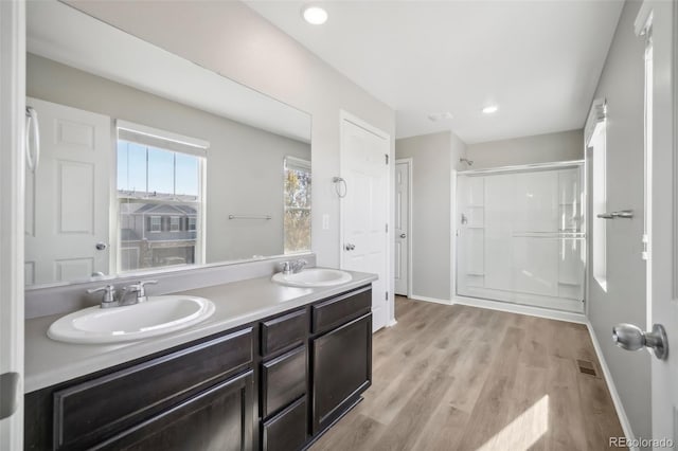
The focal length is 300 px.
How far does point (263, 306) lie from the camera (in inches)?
49.1

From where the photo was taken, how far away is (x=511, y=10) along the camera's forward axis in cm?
180

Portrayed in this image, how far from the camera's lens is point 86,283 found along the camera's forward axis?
119 centimetres

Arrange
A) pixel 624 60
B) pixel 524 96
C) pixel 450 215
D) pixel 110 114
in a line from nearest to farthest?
pixel 110 114
pixel 624 60
pixel 524 96
pixel 450 215

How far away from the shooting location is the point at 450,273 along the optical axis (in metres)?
4.18

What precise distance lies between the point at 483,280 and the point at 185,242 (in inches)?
160

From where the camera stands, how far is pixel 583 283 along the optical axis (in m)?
3.56

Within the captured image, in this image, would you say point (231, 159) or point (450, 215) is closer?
point (231, 159)

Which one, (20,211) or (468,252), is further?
(468,252)

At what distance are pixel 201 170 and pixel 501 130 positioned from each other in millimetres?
4092

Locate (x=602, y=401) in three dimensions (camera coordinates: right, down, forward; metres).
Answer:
(1.73, 1.16, 1.96)

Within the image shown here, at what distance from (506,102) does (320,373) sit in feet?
10.6

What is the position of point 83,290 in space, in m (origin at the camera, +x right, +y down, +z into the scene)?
(-1.01, 0.26, 1.18)

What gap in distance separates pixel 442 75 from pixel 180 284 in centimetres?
260

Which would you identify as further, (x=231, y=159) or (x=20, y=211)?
(x=231, y=159)

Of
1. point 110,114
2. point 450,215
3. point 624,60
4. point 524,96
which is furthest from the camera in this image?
point 450,215

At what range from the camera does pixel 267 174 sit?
6.46 feet

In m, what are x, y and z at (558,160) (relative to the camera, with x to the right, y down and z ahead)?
(3.07, -0.91, 4.19)

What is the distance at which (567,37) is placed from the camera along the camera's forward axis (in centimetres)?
206

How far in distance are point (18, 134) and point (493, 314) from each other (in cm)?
433

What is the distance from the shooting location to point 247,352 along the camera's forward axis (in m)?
1.15

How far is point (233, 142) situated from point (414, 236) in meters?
3.33

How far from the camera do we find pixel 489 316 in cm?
375
